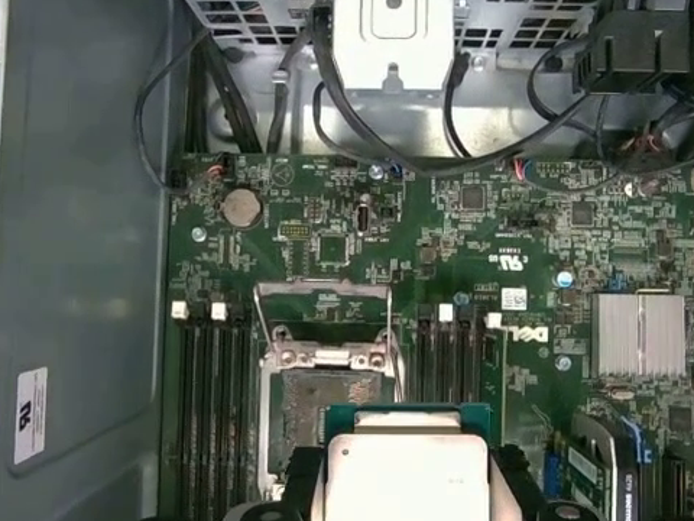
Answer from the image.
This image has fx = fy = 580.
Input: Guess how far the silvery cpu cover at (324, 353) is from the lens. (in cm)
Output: 29.8 centimetres
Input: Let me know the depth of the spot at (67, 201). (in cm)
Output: 21.8 centimetres
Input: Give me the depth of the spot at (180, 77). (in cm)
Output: 32.2 centimetres
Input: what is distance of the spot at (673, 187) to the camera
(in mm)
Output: 294 millimetres
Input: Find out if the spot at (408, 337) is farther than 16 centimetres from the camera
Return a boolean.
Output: True
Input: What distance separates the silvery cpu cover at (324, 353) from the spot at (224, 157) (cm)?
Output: 11.3 centimetres
